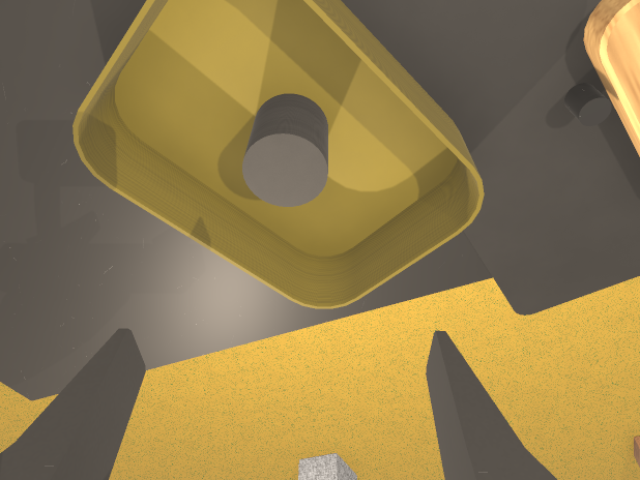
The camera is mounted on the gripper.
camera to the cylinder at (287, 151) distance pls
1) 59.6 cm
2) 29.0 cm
2

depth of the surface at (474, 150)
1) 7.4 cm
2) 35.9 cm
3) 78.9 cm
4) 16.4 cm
2

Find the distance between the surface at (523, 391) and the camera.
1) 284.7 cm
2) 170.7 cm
2

